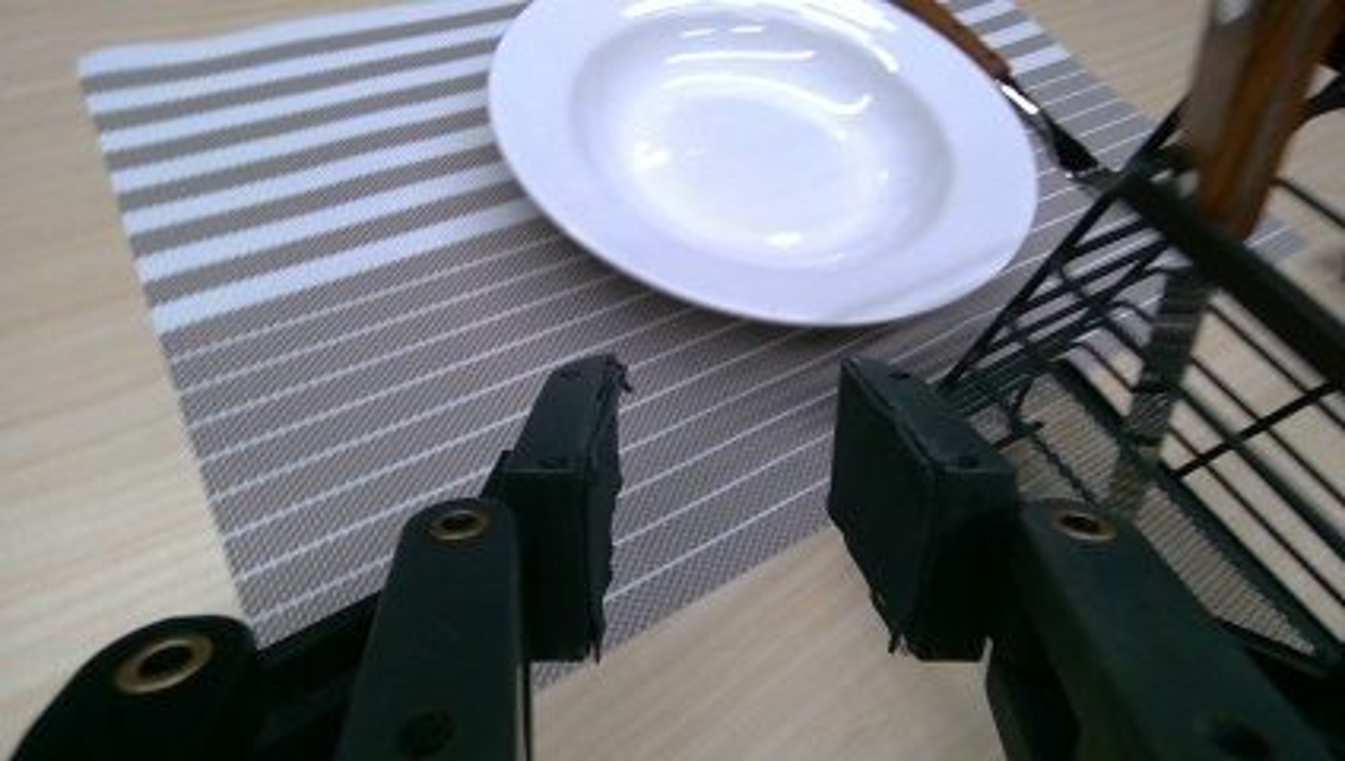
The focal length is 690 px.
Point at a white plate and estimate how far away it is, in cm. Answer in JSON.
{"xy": [769, 147], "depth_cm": 28.8}
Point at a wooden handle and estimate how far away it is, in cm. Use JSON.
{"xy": [1267, 36], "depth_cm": 8.9}
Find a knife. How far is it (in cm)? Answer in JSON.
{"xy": [1089, 172], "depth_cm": 31.9}
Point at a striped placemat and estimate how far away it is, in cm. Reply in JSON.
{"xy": [375, 299], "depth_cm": 23.2}
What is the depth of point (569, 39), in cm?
27.3
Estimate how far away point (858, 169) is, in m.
0.288
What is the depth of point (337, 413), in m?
0.208
